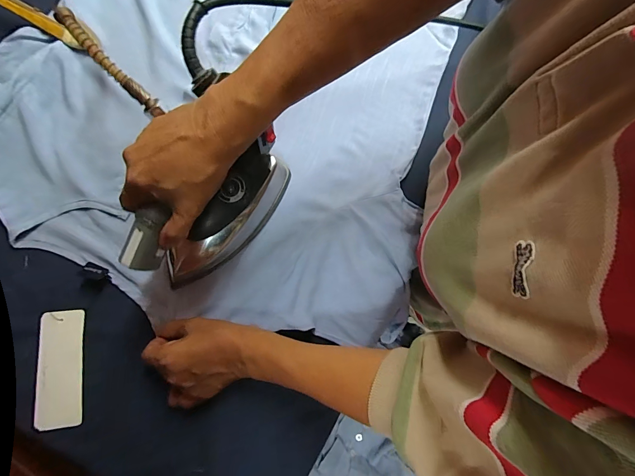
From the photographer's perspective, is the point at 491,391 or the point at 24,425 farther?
the point at 24,425

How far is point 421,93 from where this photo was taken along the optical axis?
434mm

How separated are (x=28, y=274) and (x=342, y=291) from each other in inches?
14.58

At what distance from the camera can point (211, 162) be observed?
24.4 cm

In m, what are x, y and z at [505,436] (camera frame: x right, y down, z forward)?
(0.101, 0.107, 0.172)

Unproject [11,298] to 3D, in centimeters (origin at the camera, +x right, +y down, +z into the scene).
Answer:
(-35.6, 7.0, 37.0)

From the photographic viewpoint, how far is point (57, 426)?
1.102 feet

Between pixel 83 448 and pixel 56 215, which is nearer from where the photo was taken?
pixel 83 448

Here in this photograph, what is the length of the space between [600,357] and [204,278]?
0.355m

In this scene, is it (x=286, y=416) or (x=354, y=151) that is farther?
(x=354, y=151)

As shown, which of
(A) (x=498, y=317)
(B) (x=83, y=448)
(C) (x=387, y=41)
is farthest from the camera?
(B) (x=83, y=448)

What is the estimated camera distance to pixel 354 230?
0.389m

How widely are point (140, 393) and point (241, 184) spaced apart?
25.2cm

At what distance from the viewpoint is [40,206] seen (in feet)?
1.272

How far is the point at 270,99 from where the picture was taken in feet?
0.764

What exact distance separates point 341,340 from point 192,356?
0.160m

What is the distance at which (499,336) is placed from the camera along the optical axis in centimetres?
18.8

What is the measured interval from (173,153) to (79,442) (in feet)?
1.078

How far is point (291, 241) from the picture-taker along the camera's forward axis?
1.276 ft

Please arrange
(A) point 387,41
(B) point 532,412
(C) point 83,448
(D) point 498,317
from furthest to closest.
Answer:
(C) point 83,448
(A) point 387,41
(D) point 498,317
(B) point 532,412

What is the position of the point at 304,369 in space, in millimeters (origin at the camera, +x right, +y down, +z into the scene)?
(-12, 124, 301)

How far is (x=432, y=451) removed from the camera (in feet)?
0.785

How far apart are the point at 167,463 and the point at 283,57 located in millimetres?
403
